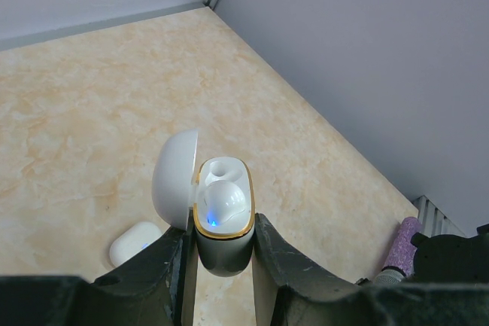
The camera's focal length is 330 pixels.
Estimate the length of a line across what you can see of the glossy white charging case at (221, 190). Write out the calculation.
Real size ≈ 3.6 cm
Edges: (179, 227), (247, 168)
Apparent size = sqrt((247 - 179)^2 + (227 - 168)^2) = 90 px
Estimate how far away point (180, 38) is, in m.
0.67
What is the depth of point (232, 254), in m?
0.12
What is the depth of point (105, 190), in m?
0.41
